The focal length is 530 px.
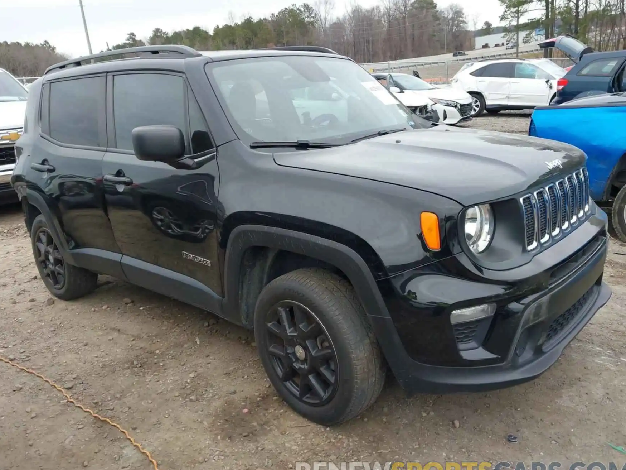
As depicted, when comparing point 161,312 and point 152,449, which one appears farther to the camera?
point 161,312

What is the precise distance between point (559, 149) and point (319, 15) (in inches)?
2810

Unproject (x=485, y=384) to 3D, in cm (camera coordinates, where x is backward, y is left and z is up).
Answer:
(-226, -73, -64)

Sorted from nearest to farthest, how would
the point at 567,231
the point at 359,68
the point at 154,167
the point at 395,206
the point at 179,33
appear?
the point at 395,206, the point at 567,231, the point at 154,167, the point at 359,68, the point at 179,33

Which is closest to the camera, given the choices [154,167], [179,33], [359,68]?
[154,167]

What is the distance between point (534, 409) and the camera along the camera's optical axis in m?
2.80

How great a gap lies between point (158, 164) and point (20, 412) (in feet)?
5.48

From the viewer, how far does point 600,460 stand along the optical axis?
2445 millimetres

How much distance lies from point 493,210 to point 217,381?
1.94 meters

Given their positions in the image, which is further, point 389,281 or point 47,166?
point 47,166

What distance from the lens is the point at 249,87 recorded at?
3.14 metres

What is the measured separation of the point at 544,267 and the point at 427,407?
1050mm

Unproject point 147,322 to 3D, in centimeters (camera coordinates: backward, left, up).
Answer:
(-413, 129, -69)

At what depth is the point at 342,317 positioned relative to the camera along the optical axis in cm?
241

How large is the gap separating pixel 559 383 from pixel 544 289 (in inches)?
39.6

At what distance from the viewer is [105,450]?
2.71 m

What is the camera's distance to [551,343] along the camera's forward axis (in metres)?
2.48

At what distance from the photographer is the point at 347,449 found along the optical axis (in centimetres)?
260

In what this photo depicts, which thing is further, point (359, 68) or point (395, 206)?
point (359, 68)

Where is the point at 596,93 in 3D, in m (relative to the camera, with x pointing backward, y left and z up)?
(-9.57, -5.04, 2.52)

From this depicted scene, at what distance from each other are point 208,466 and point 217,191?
1387 mm

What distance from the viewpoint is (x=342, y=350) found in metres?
2.42

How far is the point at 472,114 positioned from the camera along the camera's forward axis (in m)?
15.5
